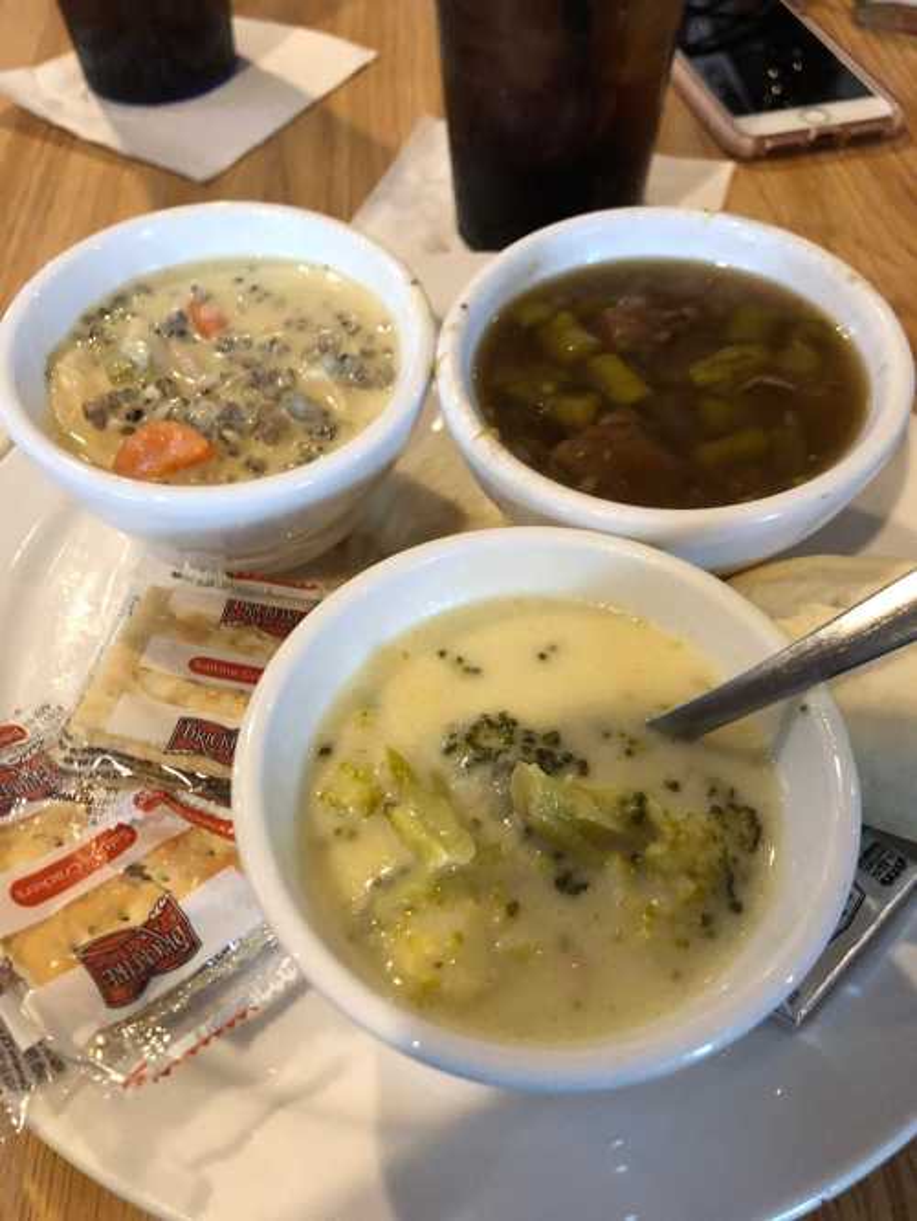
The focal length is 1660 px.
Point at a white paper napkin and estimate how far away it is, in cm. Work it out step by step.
Pixel: (431, 206)
Opposite edges: (354, 220), (729, 180)
Apparent size = sqrt((729 - 354)^2 + (220 - 180)^2) = 377 px
Real size: about 11.1 cm
Distance = focal length * real size / apparent size = 1660 * 11.1 / 377 = 48.9 cm
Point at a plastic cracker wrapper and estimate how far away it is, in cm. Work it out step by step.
Pixel: (182, 681)
Opposite edges: (94, 772), (276, 580)
Apparent size = sqrt((276 - 94)^2 + (772 - 580)^2) = 265 px
Real size: about 5.5 cm
Distance = focal length * real size / apparent size = 1660 * 5.5 / 265 = 34.5 cm
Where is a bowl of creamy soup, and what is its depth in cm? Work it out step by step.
Pixel: (541, 809)
Opposite edges: (255, 704), (833, 924)
Apparent size = sqrt((833 - 255)^2 + (924 - 704)^2) = 618 px
Real size: about 11.0 cm
Distance = focal length * real size / apparent size = 1660 * 11.0 / 618 = 29.5 cm
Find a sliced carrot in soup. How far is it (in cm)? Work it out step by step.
Pixel: (162, 450)
Opposite edges: (114, 461), (208, 440)
Apparent size = sqrt((208 - 114)^2 + (461 - 440)^2) = 96 px
Real size: about 2.1 cm
Distance = focal length * real size / apparent size = 1660 * 2.1 / 96 = 36.3 cm
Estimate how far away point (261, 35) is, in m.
0.560
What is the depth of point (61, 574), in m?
0.377
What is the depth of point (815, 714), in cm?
29.6
